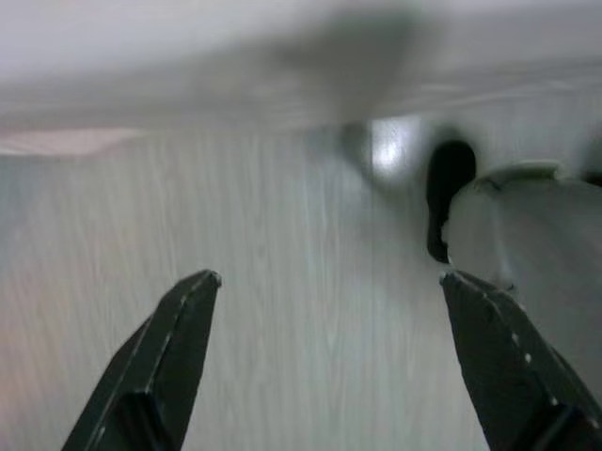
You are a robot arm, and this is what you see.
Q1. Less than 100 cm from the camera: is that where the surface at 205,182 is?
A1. yes

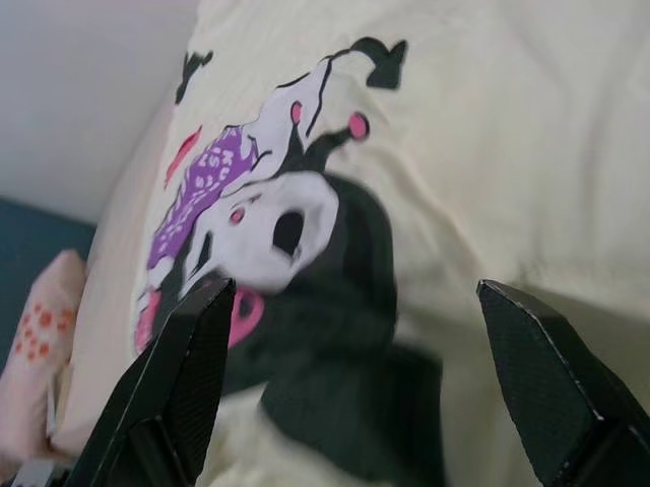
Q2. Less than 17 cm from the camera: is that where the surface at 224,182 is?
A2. no

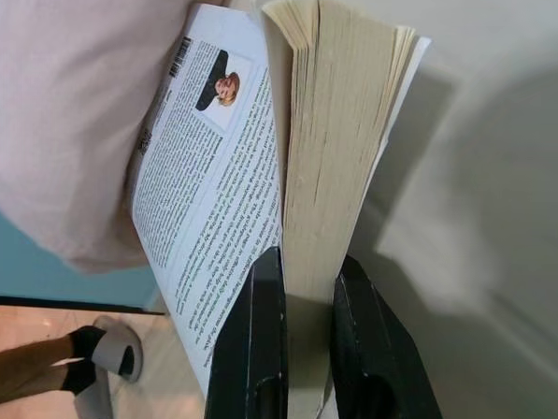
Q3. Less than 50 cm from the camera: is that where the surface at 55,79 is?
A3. yes

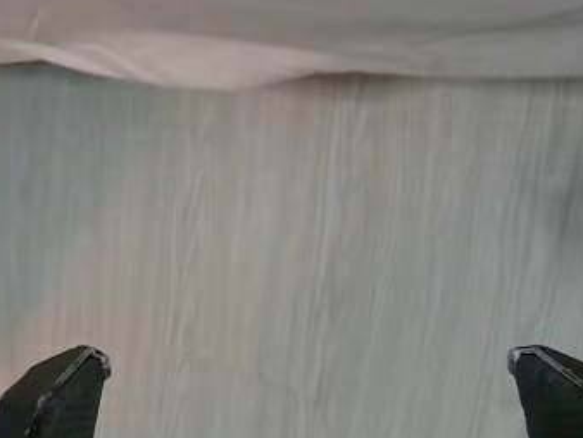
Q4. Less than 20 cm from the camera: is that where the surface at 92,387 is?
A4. yes

